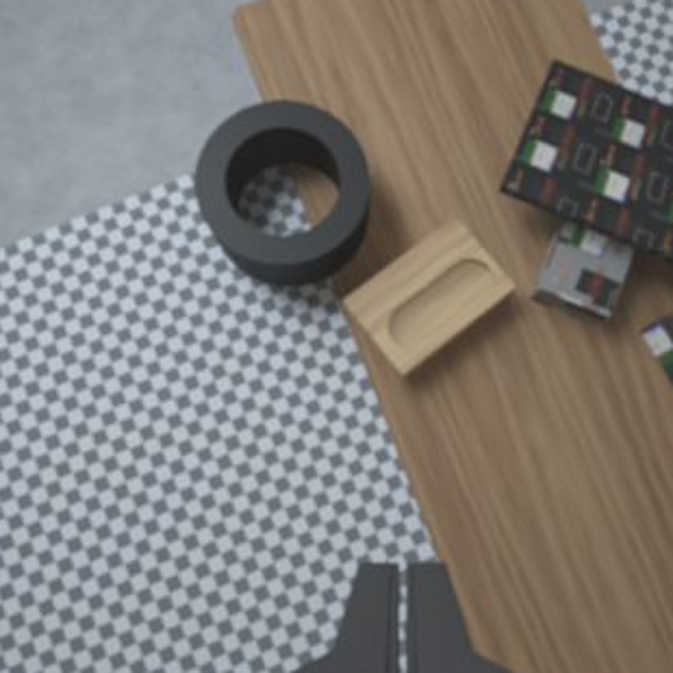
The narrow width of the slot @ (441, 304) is 33 mm.
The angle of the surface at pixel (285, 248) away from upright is 90 degrees.
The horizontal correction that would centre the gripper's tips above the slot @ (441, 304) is 146 mm.
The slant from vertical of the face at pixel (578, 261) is 90 degrees.
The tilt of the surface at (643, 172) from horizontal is 15 degrees.
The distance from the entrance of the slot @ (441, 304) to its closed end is 6 mm.
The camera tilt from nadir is 13 degrees.
